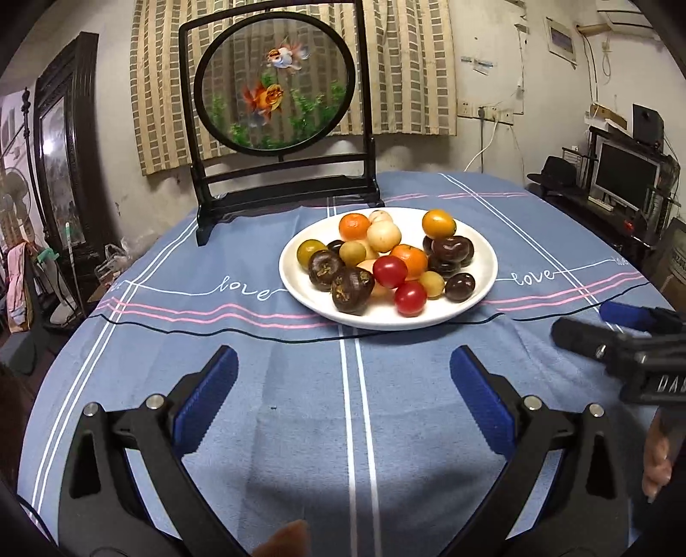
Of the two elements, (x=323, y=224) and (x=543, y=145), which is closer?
(x=323, y=224)

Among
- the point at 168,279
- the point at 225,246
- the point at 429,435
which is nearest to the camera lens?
the point at 429,435

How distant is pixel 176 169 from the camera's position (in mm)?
1032

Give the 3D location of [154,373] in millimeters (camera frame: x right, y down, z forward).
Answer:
(-183, 99, 193)

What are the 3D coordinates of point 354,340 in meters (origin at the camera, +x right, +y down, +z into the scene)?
(0.011, 0.063, 0.233)

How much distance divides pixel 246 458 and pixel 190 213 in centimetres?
58.4

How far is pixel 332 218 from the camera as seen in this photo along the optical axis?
0.394 metres

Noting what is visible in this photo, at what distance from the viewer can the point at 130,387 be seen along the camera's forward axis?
0.573 ft

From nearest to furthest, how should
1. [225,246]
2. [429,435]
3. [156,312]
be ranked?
[429,435], [156,312], [225,246]

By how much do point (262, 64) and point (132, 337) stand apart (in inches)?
18.84

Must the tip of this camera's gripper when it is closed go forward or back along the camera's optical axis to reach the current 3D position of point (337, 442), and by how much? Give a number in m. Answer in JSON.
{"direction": "forward", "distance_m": 0.022}

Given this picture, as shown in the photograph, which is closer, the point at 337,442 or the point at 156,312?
the point at 337,442

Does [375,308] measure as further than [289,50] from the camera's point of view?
No

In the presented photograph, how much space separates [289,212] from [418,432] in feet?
1.484

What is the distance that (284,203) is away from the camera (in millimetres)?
503

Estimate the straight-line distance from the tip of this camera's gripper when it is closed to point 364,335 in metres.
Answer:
0.111

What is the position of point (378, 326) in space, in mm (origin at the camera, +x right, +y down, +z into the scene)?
(29, 44, 206)

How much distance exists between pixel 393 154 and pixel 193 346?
43.94 inches

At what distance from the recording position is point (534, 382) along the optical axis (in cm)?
16.4

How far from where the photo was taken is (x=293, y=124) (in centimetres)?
42.9

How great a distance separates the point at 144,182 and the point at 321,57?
3.941 ft

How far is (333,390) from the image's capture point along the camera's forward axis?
0.628 ft

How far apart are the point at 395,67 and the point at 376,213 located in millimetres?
866

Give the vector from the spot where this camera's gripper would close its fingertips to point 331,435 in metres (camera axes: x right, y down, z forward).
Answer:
(-0.007, 0.079, 0.027)

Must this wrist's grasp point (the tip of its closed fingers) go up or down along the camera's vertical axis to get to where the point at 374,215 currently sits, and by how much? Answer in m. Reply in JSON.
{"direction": "up", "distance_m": 0.118}

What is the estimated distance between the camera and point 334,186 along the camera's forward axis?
50.2 centimetres

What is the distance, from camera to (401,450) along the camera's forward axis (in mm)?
143
